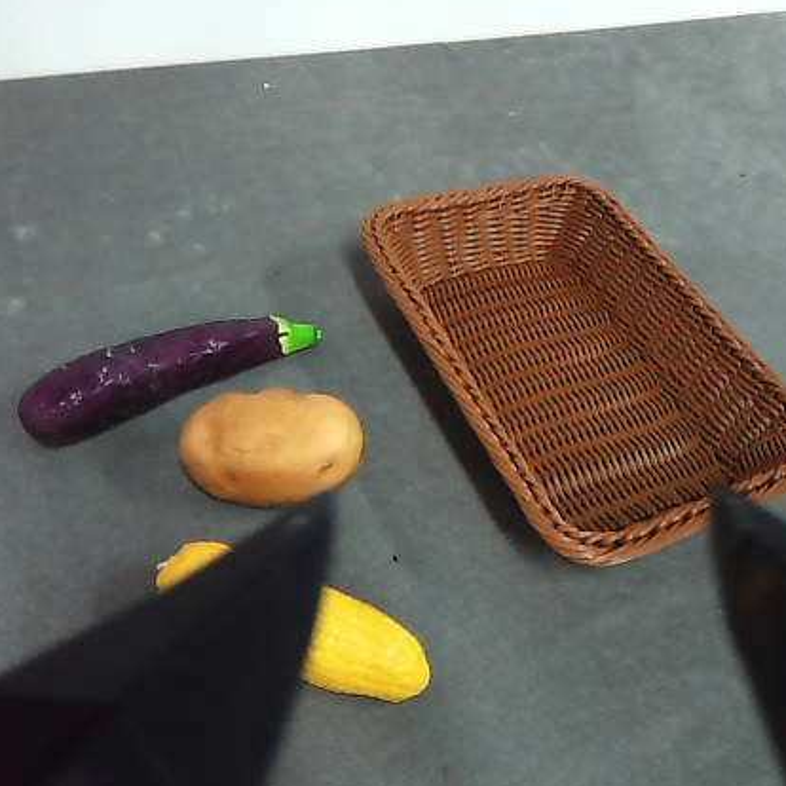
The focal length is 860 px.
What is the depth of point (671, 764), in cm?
42.0
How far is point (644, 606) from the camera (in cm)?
47.7
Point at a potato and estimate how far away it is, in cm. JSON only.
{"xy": [270, 447], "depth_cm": 43.6}
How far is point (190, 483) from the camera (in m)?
0.47
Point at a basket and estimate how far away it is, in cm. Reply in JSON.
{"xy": [616, 399], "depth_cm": 57.0}
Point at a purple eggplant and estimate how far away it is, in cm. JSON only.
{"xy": [111, 384], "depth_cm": 46.6}
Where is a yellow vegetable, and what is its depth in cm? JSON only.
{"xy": [363, 654], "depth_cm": 39.0}
